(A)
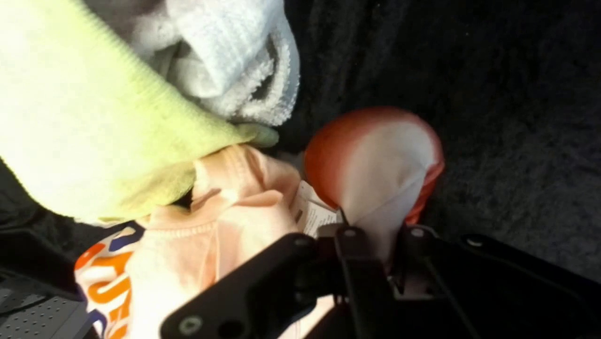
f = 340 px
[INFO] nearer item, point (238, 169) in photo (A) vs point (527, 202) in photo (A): Point (238, 169) in photo (A)
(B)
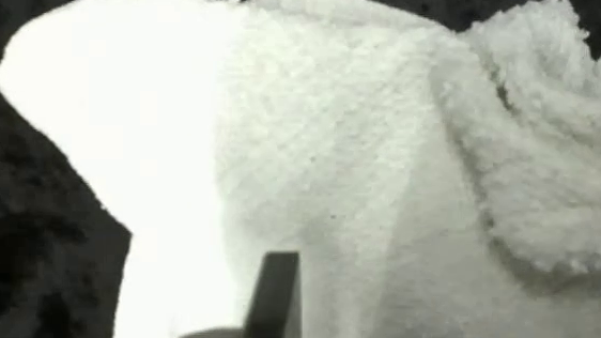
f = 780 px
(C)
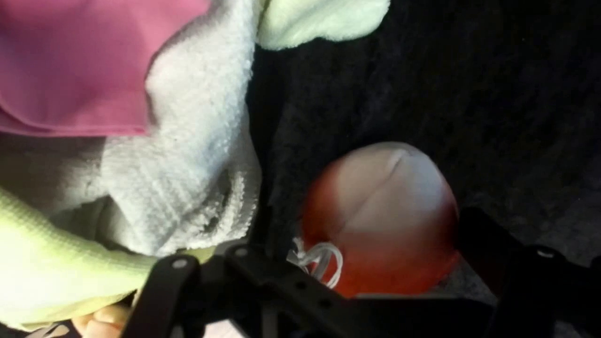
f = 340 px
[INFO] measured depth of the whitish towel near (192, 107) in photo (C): 13 cm
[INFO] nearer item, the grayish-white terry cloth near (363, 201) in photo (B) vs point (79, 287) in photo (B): The grayish-white terry cloth near (363, 201) in photo (B)
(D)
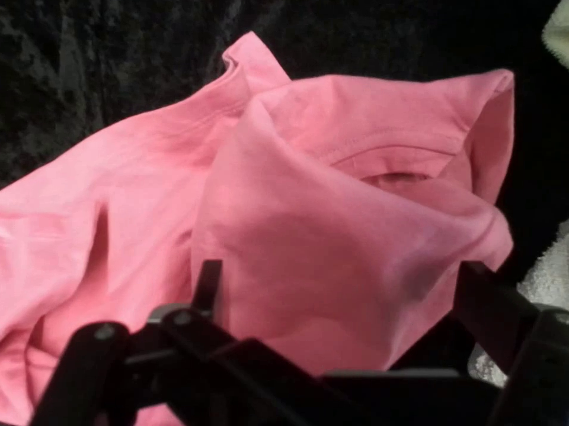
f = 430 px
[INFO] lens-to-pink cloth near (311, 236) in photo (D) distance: 17 cm
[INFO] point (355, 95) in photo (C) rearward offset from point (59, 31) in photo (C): 8 cm
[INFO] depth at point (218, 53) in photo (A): 14 cm
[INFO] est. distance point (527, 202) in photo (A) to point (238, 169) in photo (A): 21 cm
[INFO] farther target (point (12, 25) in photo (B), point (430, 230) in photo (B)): Point (12, 25) in photo (B)
